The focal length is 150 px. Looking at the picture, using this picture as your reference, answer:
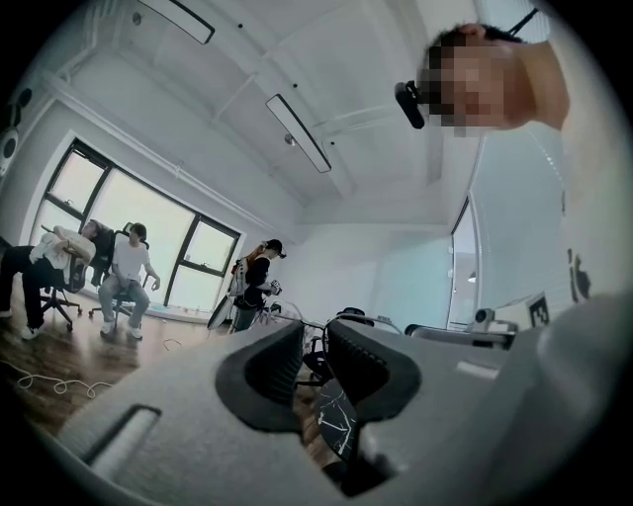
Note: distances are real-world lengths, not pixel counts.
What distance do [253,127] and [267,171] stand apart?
99.0cm

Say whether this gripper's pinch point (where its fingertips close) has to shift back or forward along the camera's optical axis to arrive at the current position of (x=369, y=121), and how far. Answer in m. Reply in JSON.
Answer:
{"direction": "forward", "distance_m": 1.491}

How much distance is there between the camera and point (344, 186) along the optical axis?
299.2cm

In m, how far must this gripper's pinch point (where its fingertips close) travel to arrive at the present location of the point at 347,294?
2.474

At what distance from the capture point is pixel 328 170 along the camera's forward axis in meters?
2.175

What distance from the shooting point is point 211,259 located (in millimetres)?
2648

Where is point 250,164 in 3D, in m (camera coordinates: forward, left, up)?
(2.627, 1.341, 1.766)

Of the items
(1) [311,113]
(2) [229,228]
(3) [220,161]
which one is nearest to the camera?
(1) [311,113]

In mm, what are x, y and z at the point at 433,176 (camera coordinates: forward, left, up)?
(2049, -2030, 1314)

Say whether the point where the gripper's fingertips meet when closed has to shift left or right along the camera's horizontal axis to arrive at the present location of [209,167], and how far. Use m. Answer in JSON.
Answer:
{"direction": "left", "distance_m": 1.808}

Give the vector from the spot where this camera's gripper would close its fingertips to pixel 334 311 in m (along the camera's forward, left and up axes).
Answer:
(2.314, -0.293, -0.973)

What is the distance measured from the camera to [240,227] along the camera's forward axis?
2.942m

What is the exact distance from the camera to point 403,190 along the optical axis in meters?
2.600

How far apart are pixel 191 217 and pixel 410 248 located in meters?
3.845

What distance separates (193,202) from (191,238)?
674mm

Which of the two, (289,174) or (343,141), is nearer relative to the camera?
(343,141)

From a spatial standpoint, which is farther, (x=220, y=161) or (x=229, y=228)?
(x=229, y=228)

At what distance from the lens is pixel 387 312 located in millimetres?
1986

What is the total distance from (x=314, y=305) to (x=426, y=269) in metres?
1.987

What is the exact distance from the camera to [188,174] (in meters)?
1.721

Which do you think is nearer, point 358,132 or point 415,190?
point 358,132

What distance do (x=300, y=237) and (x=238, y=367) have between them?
3598 mm

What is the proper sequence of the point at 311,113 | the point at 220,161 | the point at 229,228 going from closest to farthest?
the point at 311,113 < the point at 220,161 < the point at 229,228

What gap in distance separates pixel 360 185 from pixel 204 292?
12.885 ft

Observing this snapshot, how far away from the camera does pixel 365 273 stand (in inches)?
95.25

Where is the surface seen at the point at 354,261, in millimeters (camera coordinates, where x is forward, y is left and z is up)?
(2616, -670, -176)

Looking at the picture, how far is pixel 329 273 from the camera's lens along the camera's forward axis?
9.145ft
